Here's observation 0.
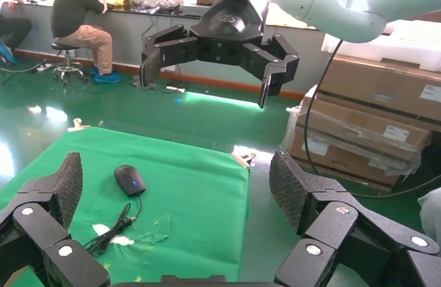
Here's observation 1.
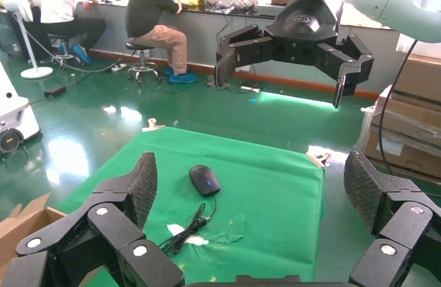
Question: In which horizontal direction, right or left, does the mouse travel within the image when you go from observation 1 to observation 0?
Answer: Left

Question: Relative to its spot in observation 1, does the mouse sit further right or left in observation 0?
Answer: Left

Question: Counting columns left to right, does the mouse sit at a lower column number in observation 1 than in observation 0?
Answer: No

